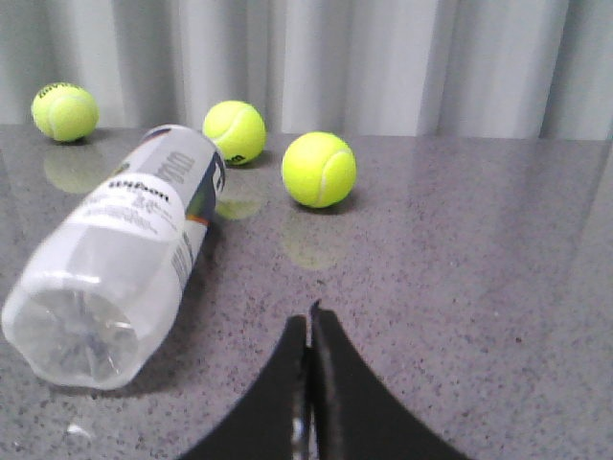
[request] Could you estimate how far pixel <300, 126> is from the camera? Report lengths in millimeters. Tell me briefly.
[reply] 643 mm, roughly.
[request] Between pixel <161, 325> and pixel <215, 328>, how far is it? Report lengths in millimeters. Tell me briefly.
[reply] approx 54 mm
[request] Out of pixel <237, 161> and pixel <543, 132>, which one is the farther away? Answer in a sentence.
[reply] The farther one is pixel <543, 132>.
[request] Let me know the depth of pixel <471, 408>. Report lengths in millimeters. Answer in a sentence.
[reply] The depth is 233 mm.
